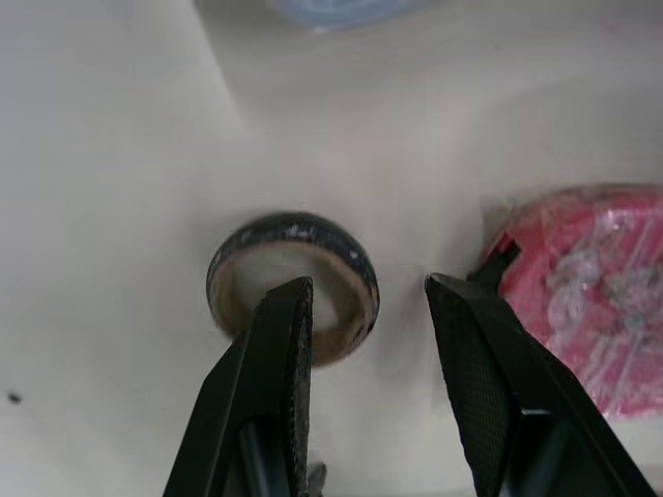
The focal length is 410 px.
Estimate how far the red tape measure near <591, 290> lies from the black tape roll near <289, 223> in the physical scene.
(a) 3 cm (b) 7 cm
b

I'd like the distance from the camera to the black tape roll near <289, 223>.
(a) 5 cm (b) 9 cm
b

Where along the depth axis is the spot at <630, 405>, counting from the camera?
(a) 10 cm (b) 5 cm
a

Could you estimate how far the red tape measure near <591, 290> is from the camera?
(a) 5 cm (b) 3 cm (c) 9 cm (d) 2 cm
c

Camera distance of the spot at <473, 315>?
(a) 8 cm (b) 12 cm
a

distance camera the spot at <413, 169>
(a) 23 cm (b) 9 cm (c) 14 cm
b

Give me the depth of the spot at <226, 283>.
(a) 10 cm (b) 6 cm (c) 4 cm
a

